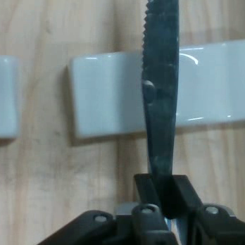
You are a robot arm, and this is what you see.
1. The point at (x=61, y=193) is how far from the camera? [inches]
9.1 in.
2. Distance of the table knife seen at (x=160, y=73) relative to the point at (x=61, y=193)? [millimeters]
Around 93 mm.
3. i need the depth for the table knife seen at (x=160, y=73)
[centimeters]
Roughly 18.0 cm from the viewpoint.
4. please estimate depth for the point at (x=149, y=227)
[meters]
That's 0.125 m.
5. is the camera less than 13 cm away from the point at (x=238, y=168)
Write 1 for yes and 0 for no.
0
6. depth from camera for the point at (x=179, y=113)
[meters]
I'd say 0.224 m.
